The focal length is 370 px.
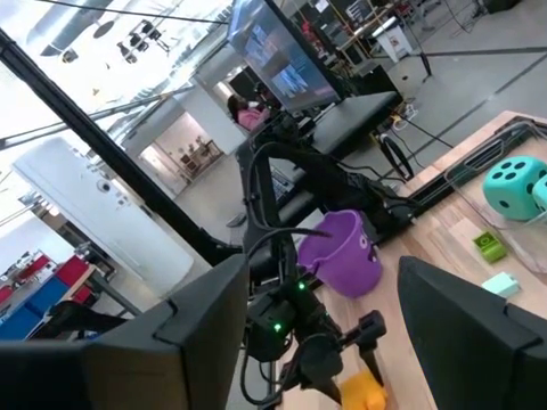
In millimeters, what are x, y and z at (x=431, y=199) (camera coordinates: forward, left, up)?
(827, -361, 12)

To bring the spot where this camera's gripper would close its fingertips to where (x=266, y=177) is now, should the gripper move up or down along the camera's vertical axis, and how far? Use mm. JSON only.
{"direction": "up", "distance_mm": 64}

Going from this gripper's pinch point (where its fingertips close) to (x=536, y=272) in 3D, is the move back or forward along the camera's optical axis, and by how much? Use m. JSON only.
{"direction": "forward", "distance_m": 0.410}

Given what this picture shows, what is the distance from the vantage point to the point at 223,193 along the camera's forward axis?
4.754 meters

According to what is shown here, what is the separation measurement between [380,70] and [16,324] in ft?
13.865

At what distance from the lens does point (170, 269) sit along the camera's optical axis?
4462 mm

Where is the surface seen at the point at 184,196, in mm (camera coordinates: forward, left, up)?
(5116, 1219, 115)

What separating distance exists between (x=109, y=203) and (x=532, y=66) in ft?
14.167

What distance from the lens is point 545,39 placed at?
10.058ft

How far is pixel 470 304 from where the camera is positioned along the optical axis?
71mm

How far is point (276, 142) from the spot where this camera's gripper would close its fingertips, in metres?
0.547

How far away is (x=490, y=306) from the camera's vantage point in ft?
0.230

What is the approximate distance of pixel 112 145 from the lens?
2.626 feet

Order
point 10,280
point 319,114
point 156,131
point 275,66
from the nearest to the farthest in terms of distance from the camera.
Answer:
1. point 275,66
2. point 319,114
3. point 10,280
4. point 156,131

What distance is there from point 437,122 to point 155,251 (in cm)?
334.4

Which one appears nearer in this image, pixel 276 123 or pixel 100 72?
pixel 276 123

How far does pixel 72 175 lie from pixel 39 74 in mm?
3720

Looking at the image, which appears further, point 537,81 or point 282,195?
point 537,81

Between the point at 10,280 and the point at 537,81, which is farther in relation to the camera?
the point at 10,280

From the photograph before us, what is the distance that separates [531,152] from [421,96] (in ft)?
12.134

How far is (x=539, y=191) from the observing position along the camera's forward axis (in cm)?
51.4

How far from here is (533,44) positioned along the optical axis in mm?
3144

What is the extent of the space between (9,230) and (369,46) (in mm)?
5332

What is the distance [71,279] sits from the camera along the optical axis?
3516mm

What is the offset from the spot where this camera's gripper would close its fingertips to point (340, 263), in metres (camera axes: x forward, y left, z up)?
(0.595, -0.113, -0.093)

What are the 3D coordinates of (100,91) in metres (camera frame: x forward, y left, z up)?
(4.630, 2.122, 1.395)

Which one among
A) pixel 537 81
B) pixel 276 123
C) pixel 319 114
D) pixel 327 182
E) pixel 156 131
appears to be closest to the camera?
pixel 276 123
